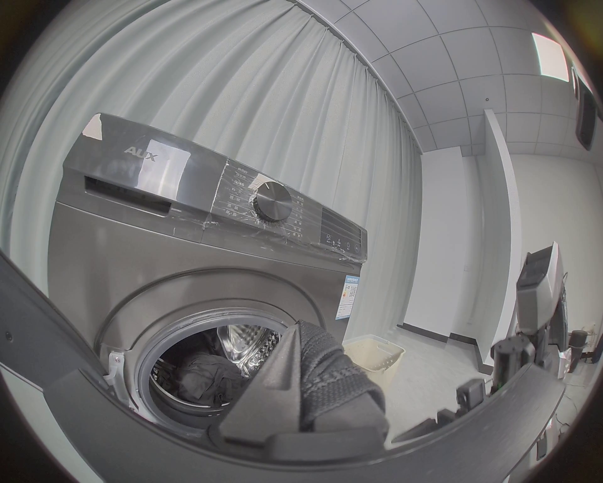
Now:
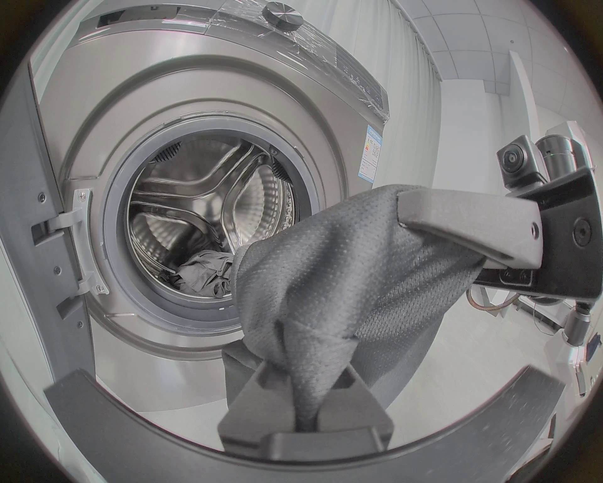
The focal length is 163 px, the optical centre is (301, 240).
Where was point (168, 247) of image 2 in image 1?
hidden
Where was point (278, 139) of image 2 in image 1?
[268, 321]
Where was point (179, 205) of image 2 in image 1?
hidden
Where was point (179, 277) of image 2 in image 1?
[182, 386]
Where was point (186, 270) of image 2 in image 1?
[186, 378]
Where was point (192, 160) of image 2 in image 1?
hidden
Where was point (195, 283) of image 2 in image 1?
[195, 390]
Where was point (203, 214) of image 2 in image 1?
hidden
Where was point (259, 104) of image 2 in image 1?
[252, 296]
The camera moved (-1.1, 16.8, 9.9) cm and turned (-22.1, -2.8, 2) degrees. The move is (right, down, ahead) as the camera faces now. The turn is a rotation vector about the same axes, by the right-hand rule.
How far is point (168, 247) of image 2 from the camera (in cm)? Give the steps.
In image 1: hidden, so can't triangulate
Estimated depth ~ 42.0 cm
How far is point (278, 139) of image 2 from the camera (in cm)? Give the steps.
In image 1: (268, 321)
Lens distortion: too large to triangulate
Estimated depth ~ 19.5 cm
